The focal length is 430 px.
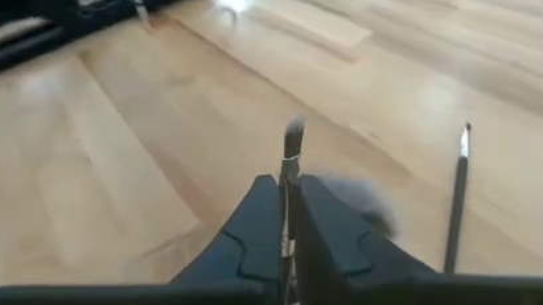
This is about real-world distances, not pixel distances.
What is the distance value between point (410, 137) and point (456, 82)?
0.083 meters

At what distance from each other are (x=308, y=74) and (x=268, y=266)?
0.370 metres

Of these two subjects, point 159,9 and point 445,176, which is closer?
point 445,176

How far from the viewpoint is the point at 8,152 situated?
0.401 metres

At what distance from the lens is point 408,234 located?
0.900ft

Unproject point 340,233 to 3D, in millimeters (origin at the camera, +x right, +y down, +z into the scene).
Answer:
(12, 14, 76)

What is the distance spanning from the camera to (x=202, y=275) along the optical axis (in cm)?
6.0

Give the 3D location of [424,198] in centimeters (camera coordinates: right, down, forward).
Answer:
(10.0, 3.0, 29.3)

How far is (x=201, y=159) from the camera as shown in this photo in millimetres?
353

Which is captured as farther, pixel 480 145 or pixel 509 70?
pixel 509 70

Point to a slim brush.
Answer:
(292, 152)

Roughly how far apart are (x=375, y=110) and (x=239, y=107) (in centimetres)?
12.2

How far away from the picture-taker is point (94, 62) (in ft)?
1.682

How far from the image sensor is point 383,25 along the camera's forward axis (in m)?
0.468

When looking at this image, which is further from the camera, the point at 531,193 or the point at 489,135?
the point at 489,135

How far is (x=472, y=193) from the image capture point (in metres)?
0.290

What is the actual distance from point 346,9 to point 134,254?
0.374 metres

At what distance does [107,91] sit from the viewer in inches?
17.98
